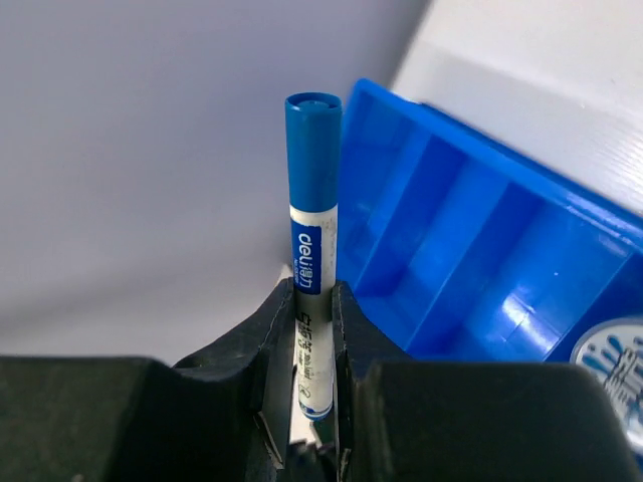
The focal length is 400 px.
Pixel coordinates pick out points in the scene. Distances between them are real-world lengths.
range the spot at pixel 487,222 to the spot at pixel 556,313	8.6 centimeters.
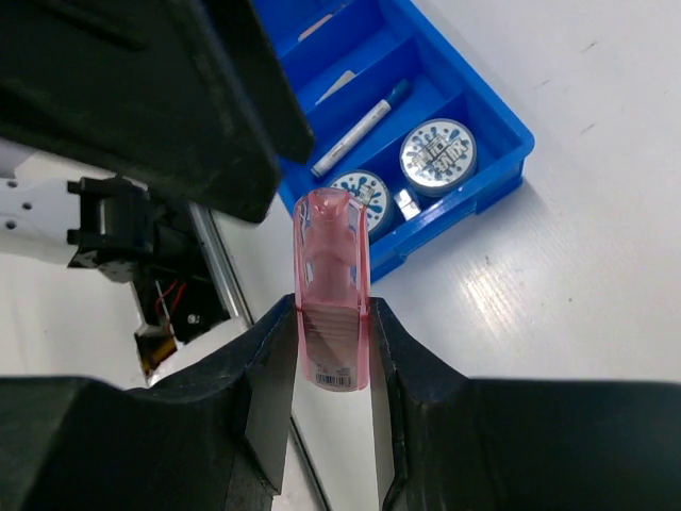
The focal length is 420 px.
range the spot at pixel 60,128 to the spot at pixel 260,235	40.9 centimeters.
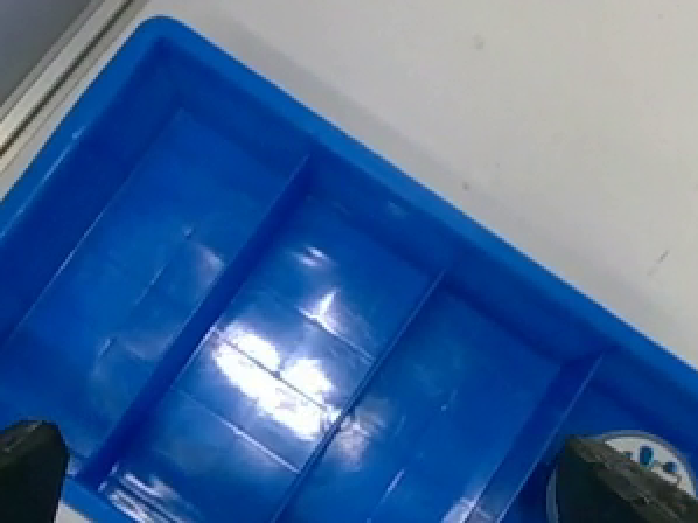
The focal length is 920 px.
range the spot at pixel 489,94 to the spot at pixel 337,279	13.4 centimeters.
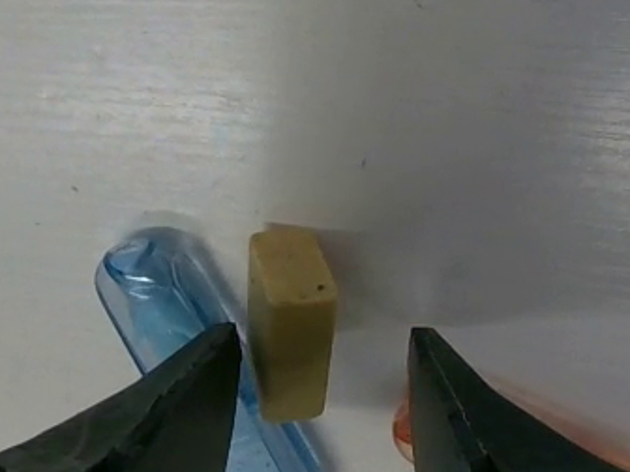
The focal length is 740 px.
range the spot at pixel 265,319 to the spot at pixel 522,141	5.6 centimeters.
